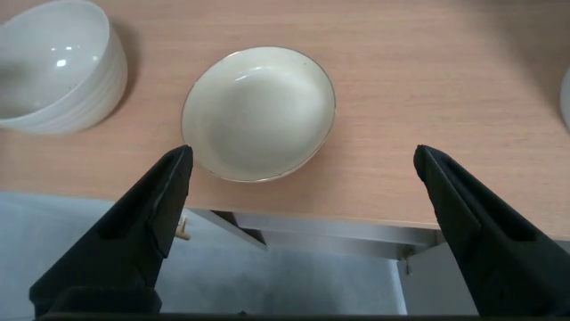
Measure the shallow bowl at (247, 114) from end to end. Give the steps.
Real size ≈ 14.0 cm
Edges: (182, 114), (334, 114)
Size in the image = 334 − 182 = 152 px
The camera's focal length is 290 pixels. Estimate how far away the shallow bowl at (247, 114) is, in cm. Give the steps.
Depth = focal length × real size ÷ size in the image = 290 × 14.0 ÷ 152 = 26.7 cm
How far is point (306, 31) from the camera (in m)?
0.327
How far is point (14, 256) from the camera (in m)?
0.594
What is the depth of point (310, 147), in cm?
25.9
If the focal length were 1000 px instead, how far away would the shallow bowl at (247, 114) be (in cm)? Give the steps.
Depth = focal length × real size ÷ size in the image = 1000 × 14.0 ÷ 152 = 92.1 cm
